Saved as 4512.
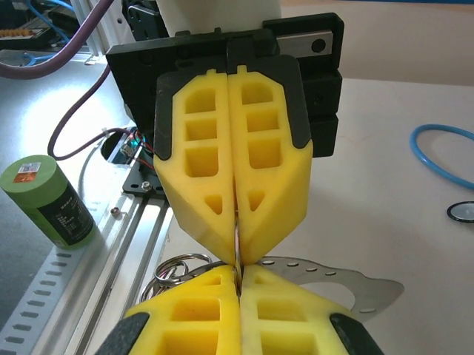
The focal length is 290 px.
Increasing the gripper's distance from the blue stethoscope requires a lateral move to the left.
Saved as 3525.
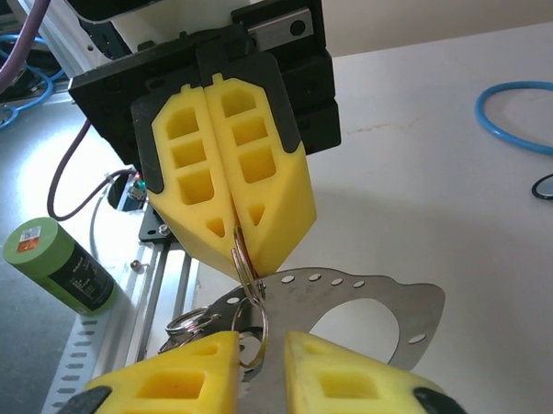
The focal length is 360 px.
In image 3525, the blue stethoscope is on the right.
